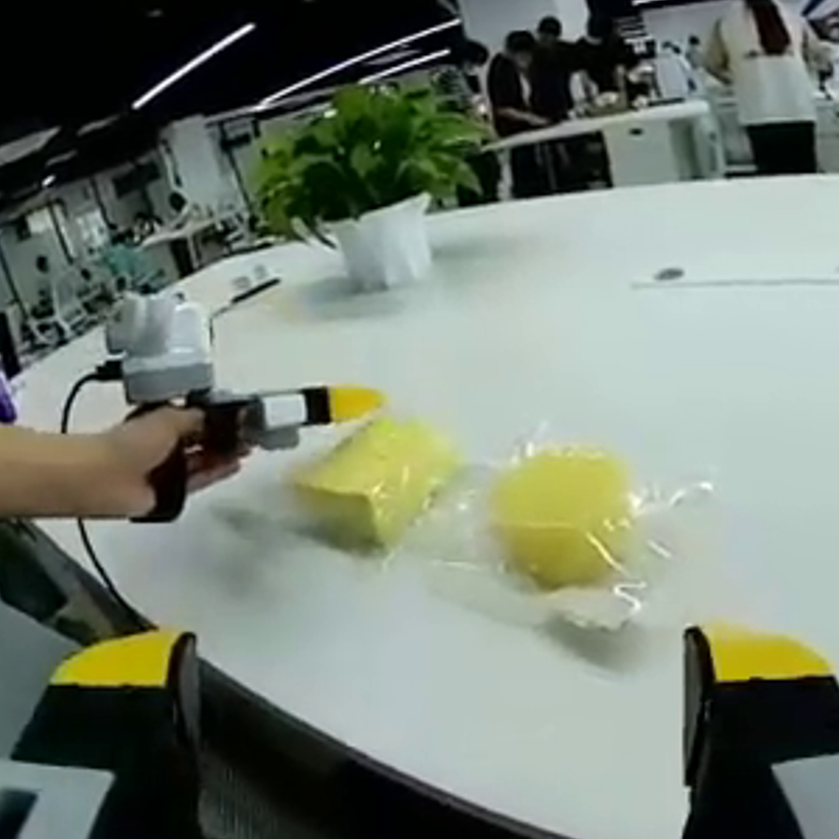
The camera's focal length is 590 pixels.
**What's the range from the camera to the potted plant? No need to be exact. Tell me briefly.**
Depth: 32 in.

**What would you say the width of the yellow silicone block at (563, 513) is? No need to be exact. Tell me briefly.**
About 3 in, judging by the image.

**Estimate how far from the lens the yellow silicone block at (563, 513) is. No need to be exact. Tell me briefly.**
That's 11 in.

